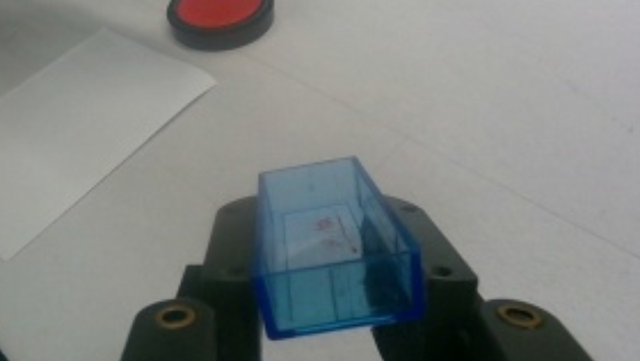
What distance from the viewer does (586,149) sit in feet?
0.830

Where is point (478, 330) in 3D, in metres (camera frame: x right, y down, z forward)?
(0.023, 0.021, 0.072)

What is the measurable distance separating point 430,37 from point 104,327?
244 millimetres

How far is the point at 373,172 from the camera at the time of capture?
0.801ft

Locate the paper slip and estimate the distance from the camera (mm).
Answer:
[62, 135], 263 mm

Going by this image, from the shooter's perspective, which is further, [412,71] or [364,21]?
[364,21]

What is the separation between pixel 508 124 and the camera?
0.264m

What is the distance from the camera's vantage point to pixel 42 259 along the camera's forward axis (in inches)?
8.43

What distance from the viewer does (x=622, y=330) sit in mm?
195

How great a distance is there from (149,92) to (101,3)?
11.2 centimetres

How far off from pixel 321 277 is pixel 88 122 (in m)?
0.240

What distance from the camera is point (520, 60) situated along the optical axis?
0.975 feet

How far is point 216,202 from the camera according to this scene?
0.769ft

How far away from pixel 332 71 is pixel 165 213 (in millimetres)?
129

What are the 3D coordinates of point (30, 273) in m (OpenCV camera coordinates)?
(-0.130, 0.041, 0.210)

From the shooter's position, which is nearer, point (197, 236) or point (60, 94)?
point (197, 236)

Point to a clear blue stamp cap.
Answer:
(334, 245)

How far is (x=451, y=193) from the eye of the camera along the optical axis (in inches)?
9.32

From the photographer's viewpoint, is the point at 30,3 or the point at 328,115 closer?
the point at 328,115
